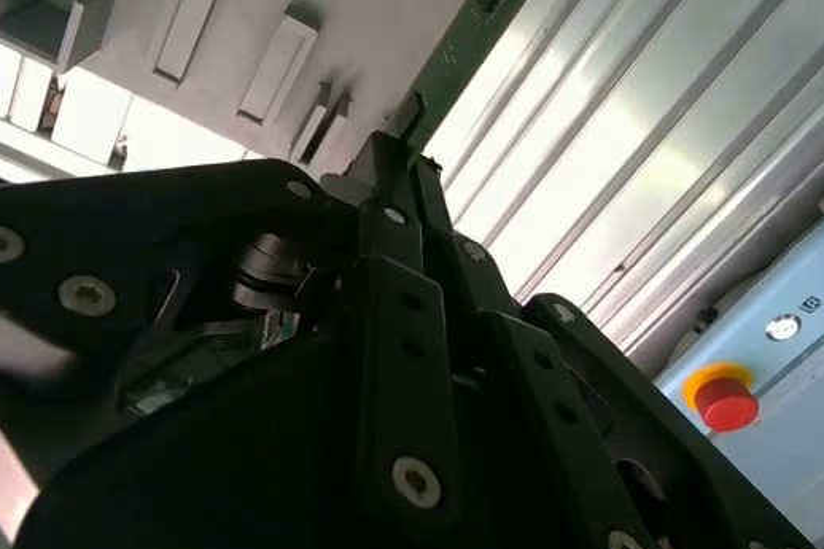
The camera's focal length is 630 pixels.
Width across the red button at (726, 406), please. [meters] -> 0.027m
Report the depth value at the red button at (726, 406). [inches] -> 13.0in
